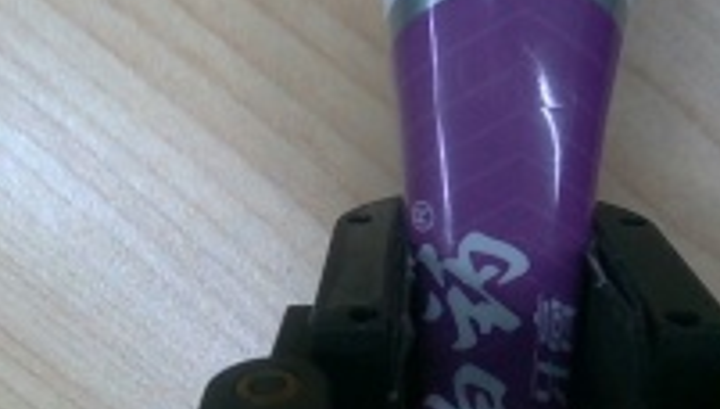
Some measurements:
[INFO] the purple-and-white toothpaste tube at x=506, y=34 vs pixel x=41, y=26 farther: pixel x=41, y=26
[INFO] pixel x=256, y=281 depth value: 13.4 cm
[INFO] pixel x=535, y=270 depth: 8.5 cm
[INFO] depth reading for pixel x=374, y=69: 12.9 cm
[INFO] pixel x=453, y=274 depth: 8.6 cm
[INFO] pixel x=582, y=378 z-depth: 8.9 cm
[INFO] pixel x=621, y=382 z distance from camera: 7.8 cm
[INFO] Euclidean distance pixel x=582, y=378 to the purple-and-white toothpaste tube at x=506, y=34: 4.1 cm
